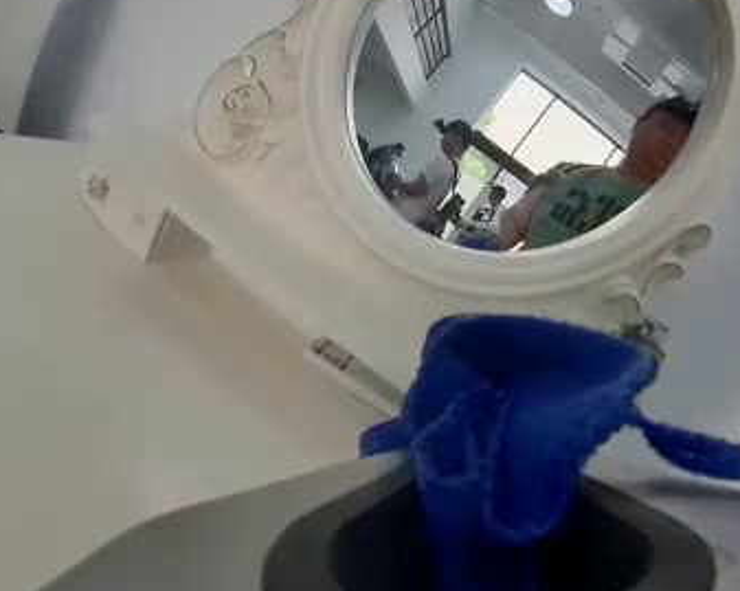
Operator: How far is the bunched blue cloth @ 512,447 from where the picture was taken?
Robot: Around 3.0 in
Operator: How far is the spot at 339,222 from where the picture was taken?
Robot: Around 15.6 in
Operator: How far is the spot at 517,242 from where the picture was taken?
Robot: Around 14.1 in
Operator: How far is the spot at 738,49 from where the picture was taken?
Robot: Around 7.2 in
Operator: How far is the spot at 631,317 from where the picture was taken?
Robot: Around 12.0 in
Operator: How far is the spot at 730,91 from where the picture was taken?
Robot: Around 8.0 in
